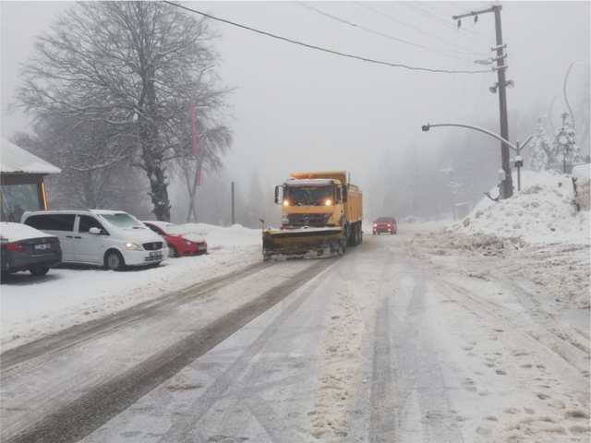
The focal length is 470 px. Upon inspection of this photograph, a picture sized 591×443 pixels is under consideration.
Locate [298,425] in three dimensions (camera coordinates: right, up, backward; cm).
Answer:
(2, -156, -362)

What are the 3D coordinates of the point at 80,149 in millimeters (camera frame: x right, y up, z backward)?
(-12073, 4076, -26562)

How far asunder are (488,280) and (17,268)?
10778 millimetres

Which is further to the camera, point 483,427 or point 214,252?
point 214,252

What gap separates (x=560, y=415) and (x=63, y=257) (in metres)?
13.9

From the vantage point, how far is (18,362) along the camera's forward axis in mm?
5609

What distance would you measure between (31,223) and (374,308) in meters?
12.0

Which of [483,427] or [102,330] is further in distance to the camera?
[102,330]

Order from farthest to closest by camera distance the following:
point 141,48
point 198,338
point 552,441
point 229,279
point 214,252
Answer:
point 141,48, point 214,252, point 229,279, point 198,338, point 552,441

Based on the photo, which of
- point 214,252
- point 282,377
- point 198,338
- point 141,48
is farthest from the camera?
point 141,48

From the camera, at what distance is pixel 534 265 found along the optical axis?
10.9 meters

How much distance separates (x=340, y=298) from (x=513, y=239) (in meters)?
9.88

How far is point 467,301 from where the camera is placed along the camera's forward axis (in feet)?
25.3

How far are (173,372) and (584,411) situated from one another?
12.4 ft

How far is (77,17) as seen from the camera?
87.8 ft

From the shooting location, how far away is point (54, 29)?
26.8m

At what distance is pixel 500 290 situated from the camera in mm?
8539

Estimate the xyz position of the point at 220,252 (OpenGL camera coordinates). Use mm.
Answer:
(-2995, -1231, -18797)

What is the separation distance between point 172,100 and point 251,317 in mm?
23051

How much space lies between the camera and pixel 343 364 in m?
4.93

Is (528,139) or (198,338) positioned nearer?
(198,338)

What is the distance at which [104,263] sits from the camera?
45.3 ft

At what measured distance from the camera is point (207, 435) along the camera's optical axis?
352cm
